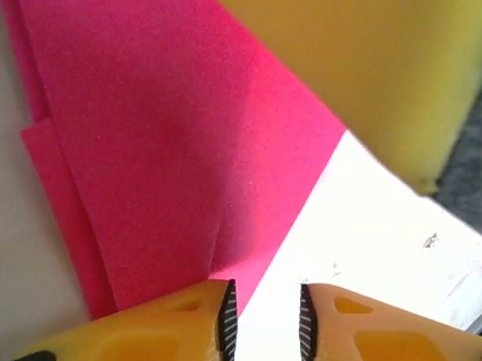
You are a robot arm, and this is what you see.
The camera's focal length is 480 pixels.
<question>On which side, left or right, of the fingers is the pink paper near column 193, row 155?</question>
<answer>With the gripper as reference, the pink paper near column 193, row 155 sits to the left.</answer>
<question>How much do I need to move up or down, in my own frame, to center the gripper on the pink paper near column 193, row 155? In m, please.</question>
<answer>The gripper's vertical error to the pink paper near column 193, row 155, expressed in its own frame, is 0.032 meters up.</answer>
